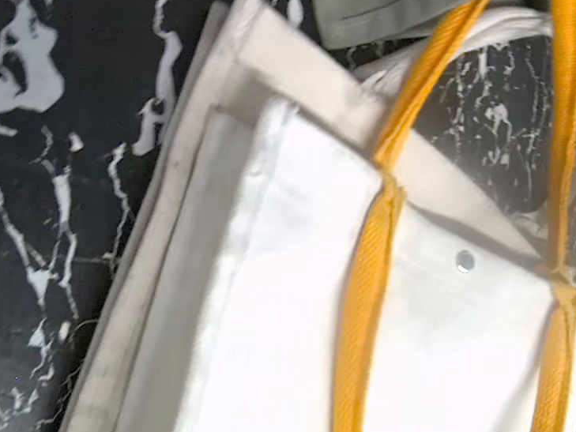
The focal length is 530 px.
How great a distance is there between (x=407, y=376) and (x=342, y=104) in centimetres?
12.9

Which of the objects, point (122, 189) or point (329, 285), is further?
point (329, 285)

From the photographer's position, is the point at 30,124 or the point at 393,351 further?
the point at 393,351

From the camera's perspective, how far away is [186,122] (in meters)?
0.214

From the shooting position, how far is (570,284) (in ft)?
1.078

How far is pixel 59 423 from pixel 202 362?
6.1 cm

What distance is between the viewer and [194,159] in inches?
8.41

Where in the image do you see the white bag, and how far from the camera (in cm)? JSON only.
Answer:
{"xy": [262, 399], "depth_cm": 21.7}

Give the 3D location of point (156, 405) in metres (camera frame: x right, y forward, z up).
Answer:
(-0.048, 0.192, -0.064)

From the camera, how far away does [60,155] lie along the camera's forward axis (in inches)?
7.91

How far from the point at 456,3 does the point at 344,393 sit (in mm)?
167

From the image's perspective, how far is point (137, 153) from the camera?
21.8 cm

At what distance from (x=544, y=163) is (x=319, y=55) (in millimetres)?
243

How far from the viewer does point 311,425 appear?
0.229 m

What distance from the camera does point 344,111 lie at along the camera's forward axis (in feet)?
0.836

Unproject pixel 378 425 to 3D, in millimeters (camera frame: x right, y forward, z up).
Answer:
(42, 256, -93)

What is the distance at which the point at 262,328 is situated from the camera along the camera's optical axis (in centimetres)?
21.7

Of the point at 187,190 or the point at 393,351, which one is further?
the point at 393,351
